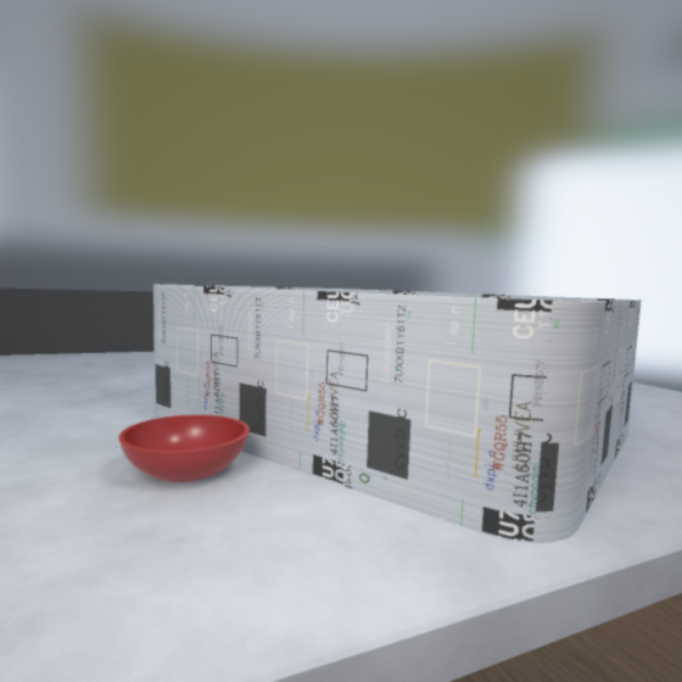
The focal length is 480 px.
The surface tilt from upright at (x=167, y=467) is 28°.
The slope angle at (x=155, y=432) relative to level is 66°.
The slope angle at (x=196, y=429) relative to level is 64°.
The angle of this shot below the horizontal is 7°.
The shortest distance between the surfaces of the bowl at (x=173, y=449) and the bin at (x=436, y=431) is 1.0 cm.
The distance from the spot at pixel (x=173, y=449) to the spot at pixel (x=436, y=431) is 20.1 cm.
